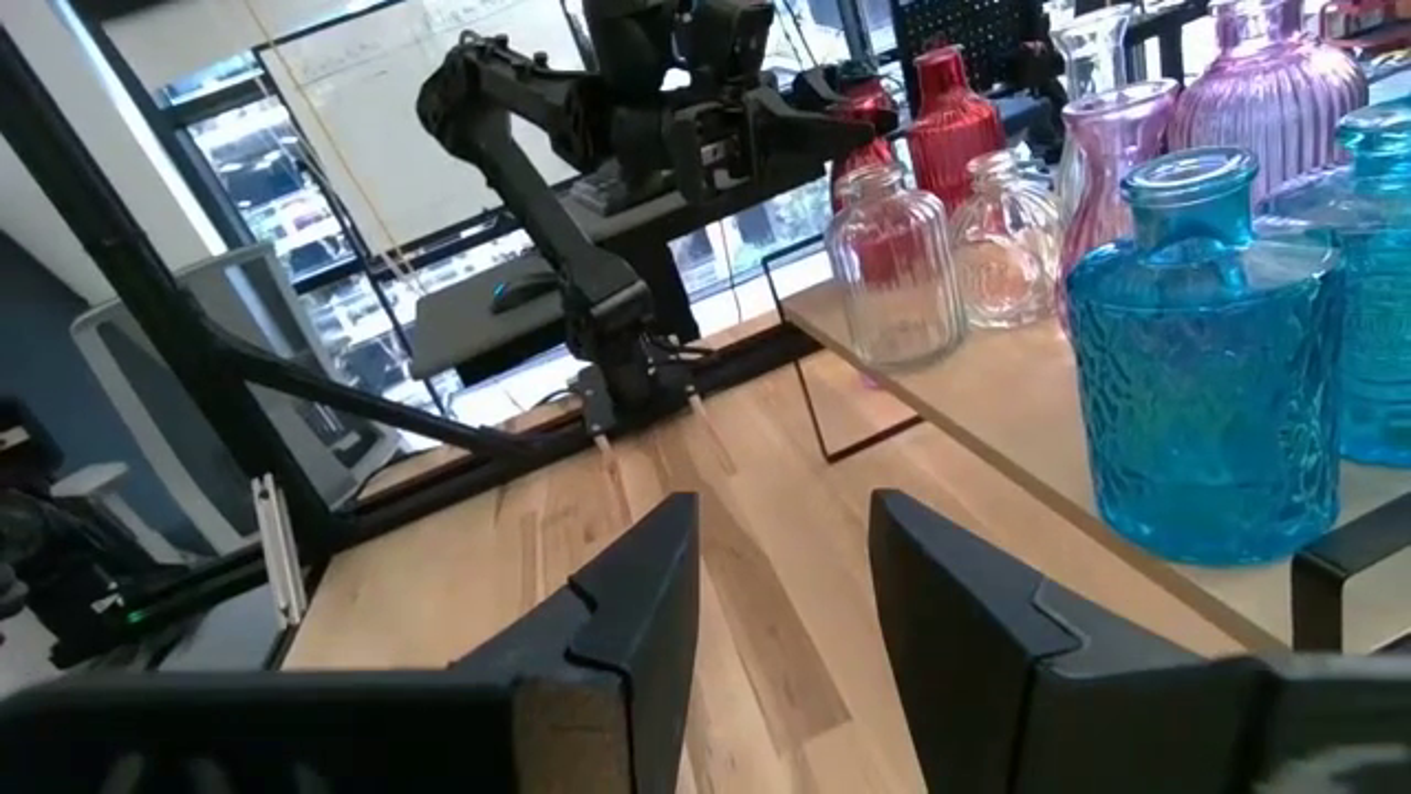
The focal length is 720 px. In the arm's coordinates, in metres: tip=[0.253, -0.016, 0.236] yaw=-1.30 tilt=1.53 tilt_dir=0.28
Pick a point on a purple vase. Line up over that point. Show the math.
Purple vase: at (1266, 102)
Going straight down, the gripper lands: below the image
Error right in the image ≈ 0.197 m
Error up in the image ≈ 0.185 m
Image right, in the arm's axes = (cos(yaw), sin(yaw)) = (cos(-1.30), sin(-1.30)) = (0.267, -0.964)
Image up, in the arm's axes = (-sin(yaw), cos(yaw)) = (0.964, 0.267)
Move = error right × image right + error up × image up = 0.197 × (0.267, -0.964) + 0.185 × (0.964, 0.267) = (0.231, -0.141) m
Target = tip + move = (0.253, -0.016) + (0.231, -0.141) = (0.484, -0.157) m
Distance to move = √(0.231² + (-0.141)²) = 0.271 m
Lined up before the move (within 0.02 m)? 0.271 ≥ 0.02, so no
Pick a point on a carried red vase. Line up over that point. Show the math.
Carried red vase: at (957, 133)
Going straight down, the gripper lands: below the image
Error right in the image ≈ 0.141 m
Error up in the image ≈ 0.378 m
Image right, in the arm's axes = (cos(yaw), sin(yaw)) = (cos(-1.30), sin(-1.30)) = (0.267, -0.964)
Image up, in the arm's axes = (-sin(yaw), cos(yaw)) = (0.964, 0.267)
Move = error right × image right + error up × image up = 0.141 × (0.267, -0.964) + 0.378 × (0.964, 0.267) = (0.402, -0.035) m
Target = tip + move = (0.253, -0.016) + (0.402, -0.035) = (0.655, -0.051) m
Distance to move = √(0.402² + (-0.035)²) = 0.404 m
Lined up before the move (within 0.02 m)? 0.404 ≥ 0.02, so no
